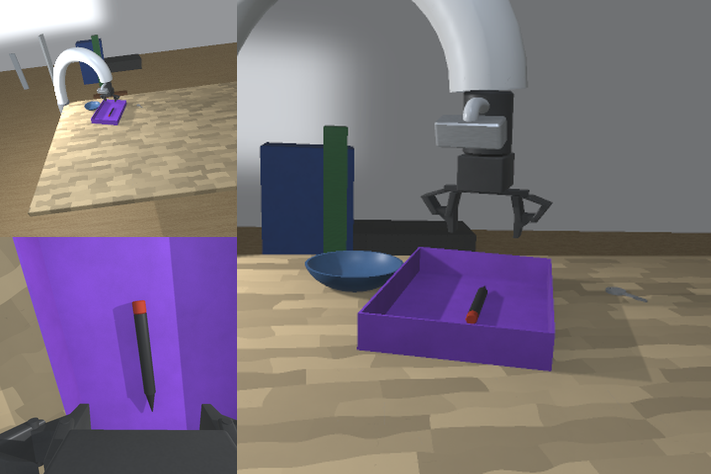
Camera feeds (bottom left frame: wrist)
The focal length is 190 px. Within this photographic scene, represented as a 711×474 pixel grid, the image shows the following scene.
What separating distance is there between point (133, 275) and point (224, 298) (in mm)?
82

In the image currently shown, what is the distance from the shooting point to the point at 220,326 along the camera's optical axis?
0.532ft

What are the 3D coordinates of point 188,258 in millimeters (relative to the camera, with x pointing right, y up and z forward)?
(59, 81, 150)

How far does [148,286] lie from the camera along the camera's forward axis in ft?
0.531

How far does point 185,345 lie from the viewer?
0.566 feet

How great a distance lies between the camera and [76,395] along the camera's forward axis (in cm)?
19.6

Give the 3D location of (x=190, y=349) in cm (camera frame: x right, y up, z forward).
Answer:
(6.9, 0.6, 17.3)

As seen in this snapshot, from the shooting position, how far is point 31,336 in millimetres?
197

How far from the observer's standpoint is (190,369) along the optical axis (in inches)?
7.04

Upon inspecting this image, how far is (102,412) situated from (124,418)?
0.025m

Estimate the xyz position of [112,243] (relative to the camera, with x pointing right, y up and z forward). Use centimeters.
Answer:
(-0.5, 9.3, 15.7)

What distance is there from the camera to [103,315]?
17.6 cm

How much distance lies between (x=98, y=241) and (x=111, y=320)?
0.216 ft

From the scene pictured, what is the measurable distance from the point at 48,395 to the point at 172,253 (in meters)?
0.188

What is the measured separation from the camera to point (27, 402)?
0.222 metres

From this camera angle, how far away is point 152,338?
0.575 feet
